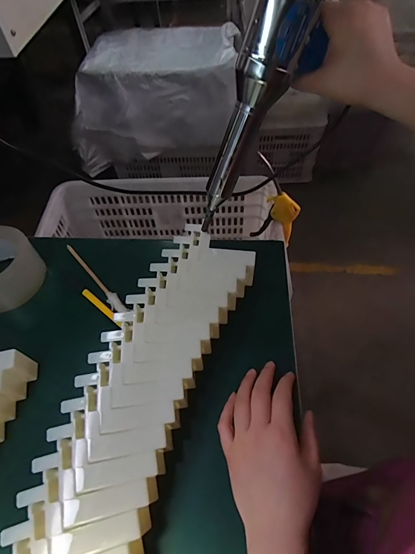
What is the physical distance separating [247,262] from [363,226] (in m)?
1.14

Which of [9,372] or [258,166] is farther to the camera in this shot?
[258,166]

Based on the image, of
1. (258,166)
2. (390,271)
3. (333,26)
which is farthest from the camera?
(258,166)

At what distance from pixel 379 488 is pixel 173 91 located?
125.3 centimetres

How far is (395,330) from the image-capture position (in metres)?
1.31

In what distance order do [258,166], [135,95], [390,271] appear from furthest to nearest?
[258,166] → [390,271] → [135,95]

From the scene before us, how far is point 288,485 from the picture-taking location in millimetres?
287

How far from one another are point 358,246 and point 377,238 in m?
0.08

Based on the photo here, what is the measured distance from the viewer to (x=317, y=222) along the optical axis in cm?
138.9

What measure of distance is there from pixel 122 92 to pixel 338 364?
127.6cm

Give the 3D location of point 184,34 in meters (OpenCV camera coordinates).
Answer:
(-0.098, -1.028, 1.403)

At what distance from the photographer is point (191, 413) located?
37.7 centimetres

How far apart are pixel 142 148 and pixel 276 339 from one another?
1.13 m

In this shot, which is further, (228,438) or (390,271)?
(390,271)

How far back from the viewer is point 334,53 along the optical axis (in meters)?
0.31

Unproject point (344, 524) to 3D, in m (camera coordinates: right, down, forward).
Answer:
(0.150, 0.271, 0.362)

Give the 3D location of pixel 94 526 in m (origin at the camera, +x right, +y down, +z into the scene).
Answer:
(-0.094, 0.206, 0.273)

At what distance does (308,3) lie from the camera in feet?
0.93

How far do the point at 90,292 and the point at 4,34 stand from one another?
0.80m

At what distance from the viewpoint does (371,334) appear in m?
1.30

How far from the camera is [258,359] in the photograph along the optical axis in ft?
1.34

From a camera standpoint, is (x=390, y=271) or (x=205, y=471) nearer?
(x=205, y=471)

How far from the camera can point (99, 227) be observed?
3.147 feet
